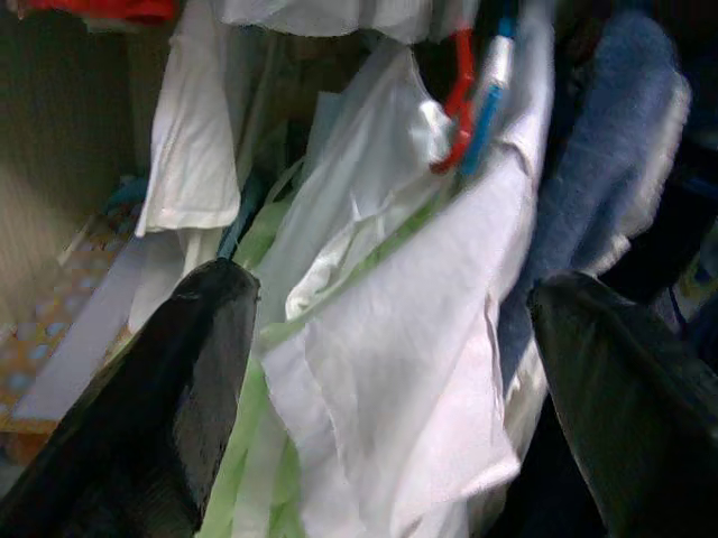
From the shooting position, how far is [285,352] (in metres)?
0.212

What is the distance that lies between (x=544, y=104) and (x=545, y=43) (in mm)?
58

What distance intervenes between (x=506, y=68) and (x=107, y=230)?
0.678 m

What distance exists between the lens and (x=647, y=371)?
0.209 feet

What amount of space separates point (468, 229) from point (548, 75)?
0.095m

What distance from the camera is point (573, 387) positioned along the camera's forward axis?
85 millimetres

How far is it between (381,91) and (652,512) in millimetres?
272

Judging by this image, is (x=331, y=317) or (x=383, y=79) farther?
(x=383, y=79)

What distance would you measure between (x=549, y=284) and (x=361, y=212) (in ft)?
0.624

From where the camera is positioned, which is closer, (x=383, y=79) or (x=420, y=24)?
(x=420, y=24)

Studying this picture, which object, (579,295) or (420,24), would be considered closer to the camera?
(579,295)

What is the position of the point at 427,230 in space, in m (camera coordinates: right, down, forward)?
(0.028, -0.014, 0.186)

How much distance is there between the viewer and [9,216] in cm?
57.8

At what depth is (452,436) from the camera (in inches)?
7.03

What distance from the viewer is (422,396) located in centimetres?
17.6

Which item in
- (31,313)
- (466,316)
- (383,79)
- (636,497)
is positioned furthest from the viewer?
(31,313)

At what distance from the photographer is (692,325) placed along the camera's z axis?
0.289 meters

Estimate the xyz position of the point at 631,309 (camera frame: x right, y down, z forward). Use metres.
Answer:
(0.045, 0.008, 0.075)

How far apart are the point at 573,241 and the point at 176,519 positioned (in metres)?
0.204

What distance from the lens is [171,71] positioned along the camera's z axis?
29.2 centimetres

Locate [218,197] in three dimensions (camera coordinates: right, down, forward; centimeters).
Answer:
(-11.1, -5.2, 35.8)

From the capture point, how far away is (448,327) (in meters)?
0.179

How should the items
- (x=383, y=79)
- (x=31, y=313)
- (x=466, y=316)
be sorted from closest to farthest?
(x=466, y=316) → (x=383, y=79) → (x=31, y=313)
